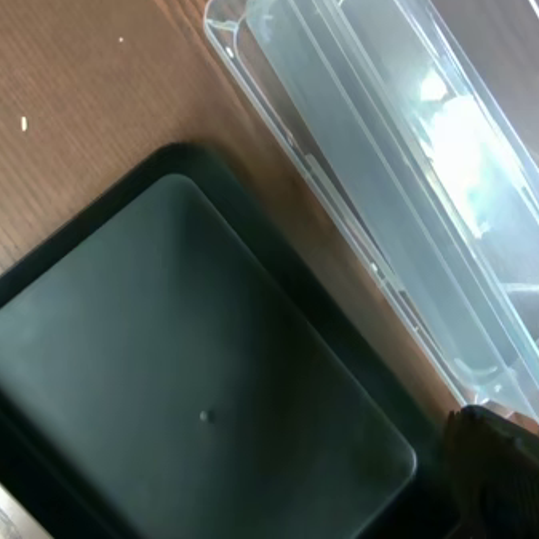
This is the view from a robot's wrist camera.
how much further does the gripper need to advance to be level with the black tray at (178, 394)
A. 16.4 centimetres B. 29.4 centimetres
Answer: A
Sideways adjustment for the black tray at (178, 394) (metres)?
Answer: Left by 0.017 metres.
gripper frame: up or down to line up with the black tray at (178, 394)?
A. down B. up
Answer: A
